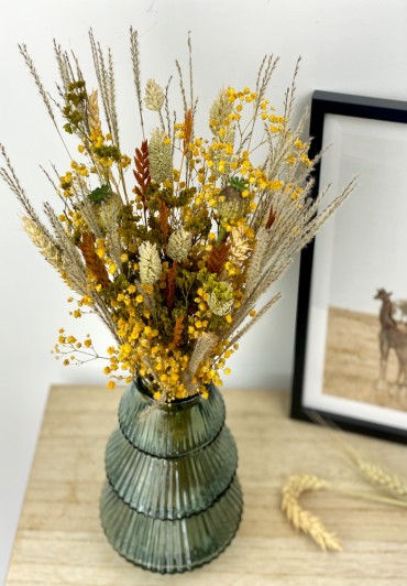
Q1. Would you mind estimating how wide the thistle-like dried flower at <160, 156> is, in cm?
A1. 1.9 cm

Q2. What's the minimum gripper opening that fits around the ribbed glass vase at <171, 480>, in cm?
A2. 12.5 cm

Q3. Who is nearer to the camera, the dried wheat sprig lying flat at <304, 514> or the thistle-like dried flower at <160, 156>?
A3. The thistle-like dried flower

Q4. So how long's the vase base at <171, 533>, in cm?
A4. 12.7 cm

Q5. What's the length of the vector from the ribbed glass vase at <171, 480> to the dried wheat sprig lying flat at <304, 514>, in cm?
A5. 15.7 cm

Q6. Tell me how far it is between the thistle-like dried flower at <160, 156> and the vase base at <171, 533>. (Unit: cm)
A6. 37.5 cm

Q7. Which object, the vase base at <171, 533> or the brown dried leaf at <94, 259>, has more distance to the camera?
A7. The vase base

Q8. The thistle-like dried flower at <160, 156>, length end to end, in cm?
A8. 4.4 cm

